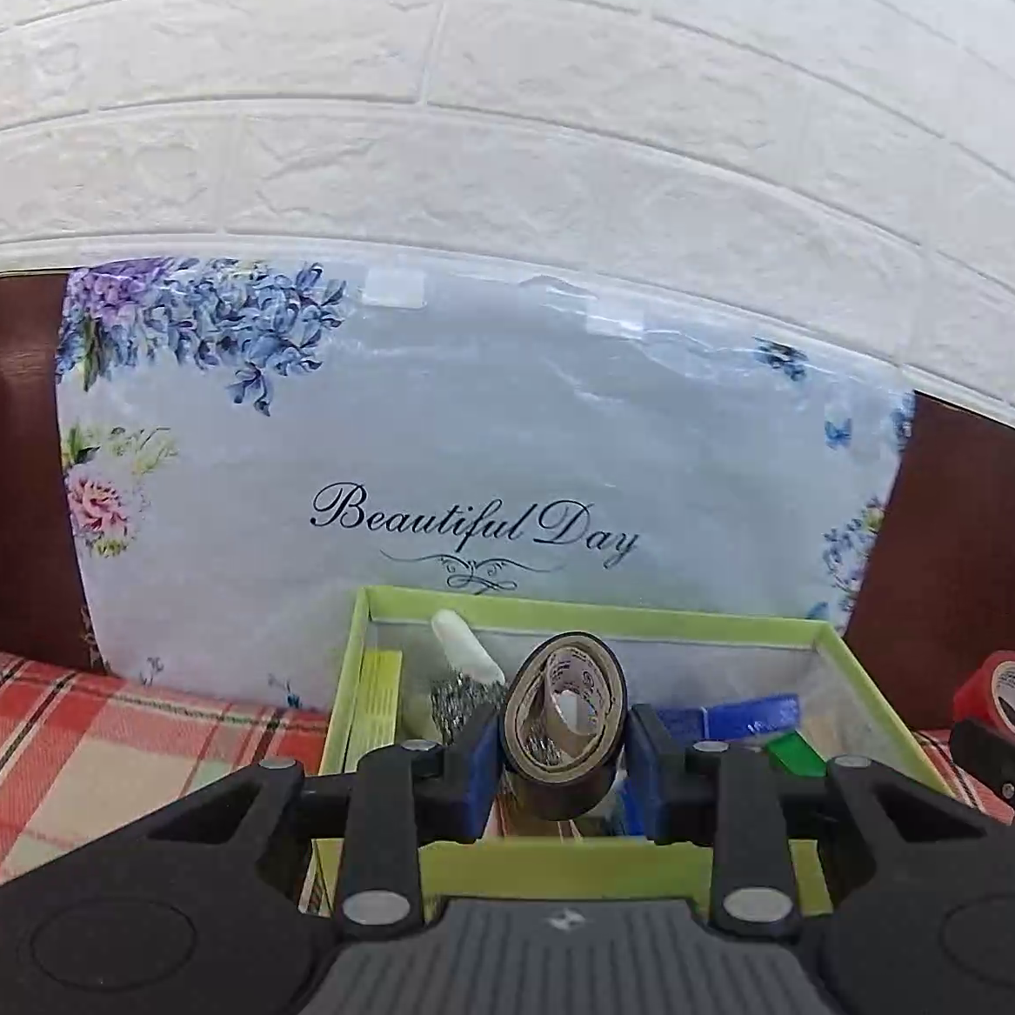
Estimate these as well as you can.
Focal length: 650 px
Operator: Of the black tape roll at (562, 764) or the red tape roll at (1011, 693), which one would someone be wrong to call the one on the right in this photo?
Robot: The black tape roll.
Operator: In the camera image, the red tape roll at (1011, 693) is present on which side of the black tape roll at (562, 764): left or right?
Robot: Right.
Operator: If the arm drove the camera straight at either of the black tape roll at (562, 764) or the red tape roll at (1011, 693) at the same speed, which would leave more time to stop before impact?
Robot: The red tape roll.
